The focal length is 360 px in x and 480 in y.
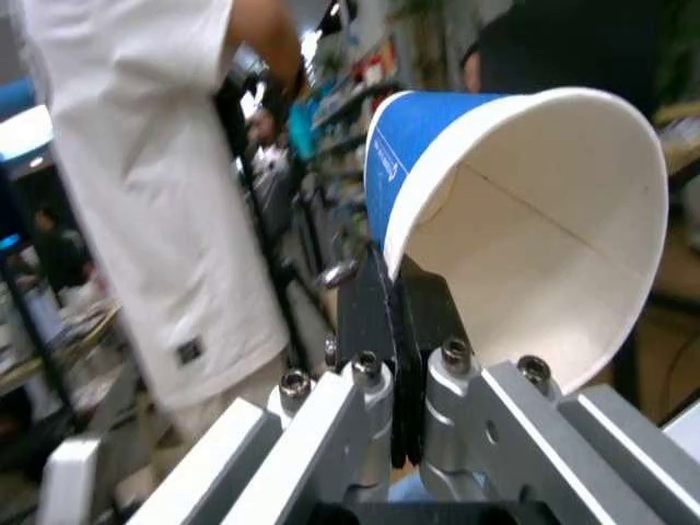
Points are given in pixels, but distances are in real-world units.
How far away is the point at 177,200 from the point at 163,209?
0.073 feet

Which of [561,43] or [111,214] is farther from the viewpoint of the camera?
[561,43]

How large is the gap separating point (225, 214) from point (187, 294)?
0.110 meters

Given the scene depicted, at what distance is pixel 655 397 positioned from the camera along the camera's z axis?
4.232 feet

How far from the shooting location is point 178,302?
0.541m

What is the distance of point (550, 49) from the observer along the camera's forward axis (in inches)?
42.06

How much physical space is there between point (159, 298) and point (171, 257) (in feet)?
0.170

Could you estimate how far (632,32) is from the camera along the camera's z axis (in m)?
0.858

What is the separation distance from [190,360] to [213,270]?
0.377ft

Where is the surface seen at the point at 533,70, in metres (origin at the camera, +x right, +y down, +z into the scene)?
(0.607, -0.472, 1.140)

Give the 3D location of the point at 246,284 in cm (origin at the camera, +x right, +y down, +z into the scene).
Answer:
(-16.0, 2.5, 56.3)

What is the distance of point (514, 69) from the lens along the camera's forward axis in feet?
3.962

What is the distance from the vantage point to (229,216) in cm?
54.5

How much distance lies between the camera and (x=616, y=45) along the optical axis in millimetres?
896

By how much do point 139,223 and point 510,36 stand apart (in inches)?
48.28

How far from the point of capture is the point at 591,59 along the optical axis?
0.960 m

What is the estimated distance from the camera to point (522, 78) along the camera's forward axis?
1.186 meters

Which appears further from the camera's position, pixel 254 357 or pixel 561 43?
pixel 561 43

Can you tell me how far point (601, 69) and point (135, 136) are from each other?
111.2cm

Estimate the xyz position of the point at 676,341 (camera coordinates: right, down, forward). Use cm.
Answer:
(138.1, 24.5, 146.1)
